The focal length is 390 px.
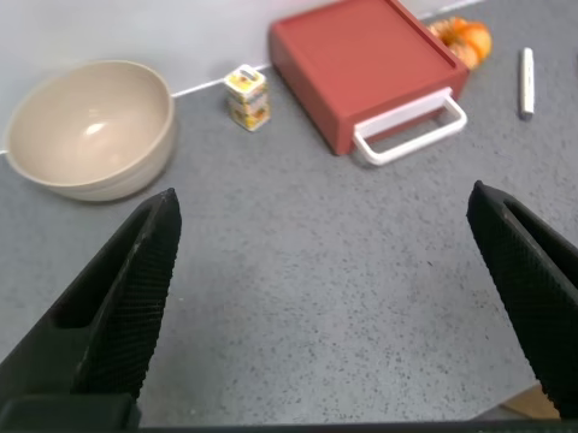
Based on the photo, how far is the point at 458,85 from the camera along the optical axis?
524 millimetres

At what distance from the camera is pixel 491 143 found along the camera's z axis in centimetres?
54.0

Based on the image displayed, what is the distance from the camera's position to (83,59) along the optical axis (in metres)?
0.513

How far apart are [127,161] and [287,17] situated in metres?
0.315

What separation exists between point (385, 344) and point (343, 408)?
7.9cm

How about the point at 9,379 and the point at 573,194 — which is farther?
the point at 573,194

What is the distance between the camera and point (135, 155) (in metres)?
0.538

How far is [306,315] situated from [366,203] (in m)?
0.165

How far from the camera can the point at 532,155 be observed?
0.528 m

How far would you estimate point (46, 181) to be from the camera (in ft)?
1.520

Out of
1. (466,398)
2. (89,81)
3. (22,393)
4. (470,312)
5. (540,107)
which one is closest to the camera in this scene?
(22,393)

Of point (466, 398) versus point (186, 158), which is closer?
point (466, 398)

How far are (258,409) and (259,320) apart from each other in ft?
0.296

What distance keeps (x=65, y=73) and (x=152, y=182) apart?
175 mm

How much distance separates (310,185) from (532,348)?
0.439 metres

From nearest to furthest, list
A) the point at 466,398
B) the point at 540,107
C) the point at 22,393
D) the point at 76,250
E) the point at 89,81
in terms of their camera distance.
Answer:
the point at 22,393 → the point at 466,398 → the point at 76,250 → the point at 89,81 → the point at 540,107

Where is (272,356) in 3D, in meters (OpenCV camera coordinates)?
(-0.017, 0.150, 0.417)

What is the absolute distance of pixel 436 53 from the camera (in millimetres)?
528

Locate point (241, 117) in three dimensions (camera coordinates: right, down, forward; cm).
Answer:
(-6.7, -14.0, 54.9)

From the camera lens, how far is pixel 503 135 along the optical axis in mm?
546

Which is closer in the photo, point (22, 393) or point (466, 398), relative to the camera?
point (22, 393)

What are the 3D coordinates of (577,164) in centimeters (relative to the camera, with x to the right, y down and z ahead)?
(39.2, -7.1, 51.9)

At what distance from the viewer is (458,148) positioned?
0.539 meters
